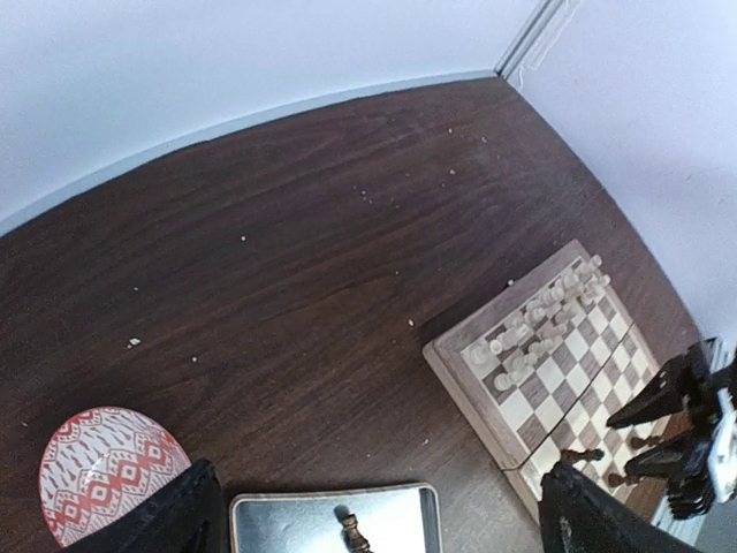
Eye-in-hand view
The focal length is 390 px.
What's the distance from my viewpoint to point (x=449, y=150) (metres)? about 0.503 metres
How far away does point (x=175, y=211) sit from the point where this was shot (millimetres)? about 337 millimetres
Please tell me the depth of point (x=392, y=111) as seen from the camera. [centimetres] about 50.1 centimetres
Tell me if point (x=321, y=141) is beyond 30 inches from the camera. no
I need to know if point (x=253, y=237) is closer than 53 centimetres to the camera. yes
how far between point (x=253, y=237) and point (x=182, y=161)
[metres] about 0.124 metres
